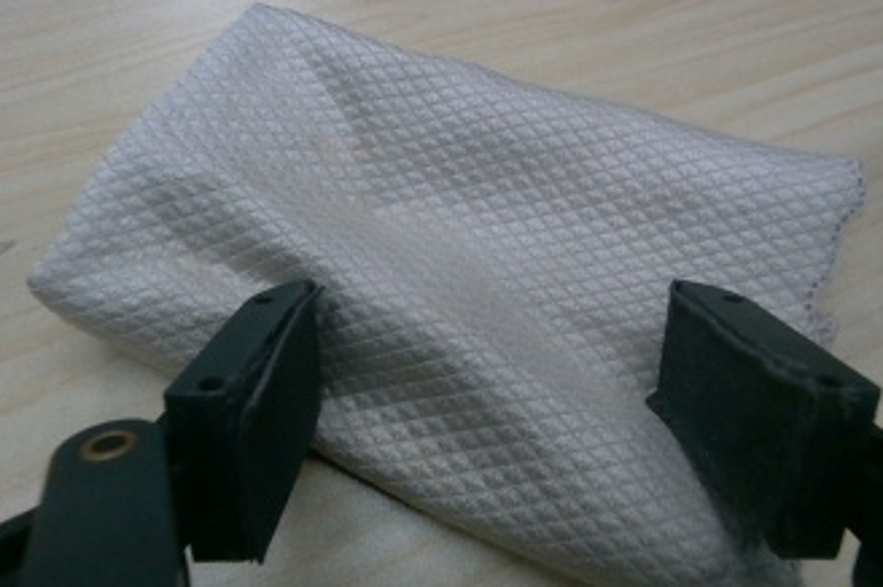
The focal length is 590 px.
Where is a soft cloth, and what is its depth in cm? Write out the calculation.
Position in the image: (496, 208)
Edges: (401, 496), (510, 82)
Size in pixels = sqrt((510 - 401)**2 + (496 - 82)**2) = 428 px
Actual size ~ 7.7 cm
Depth = focal length * actual size / size in pixels = 590 * 7.7 / 428 = 10.6 cm
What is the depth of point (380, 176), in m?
0.111
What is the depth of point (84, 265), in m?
0.094
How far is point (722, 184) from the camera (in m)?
0.101
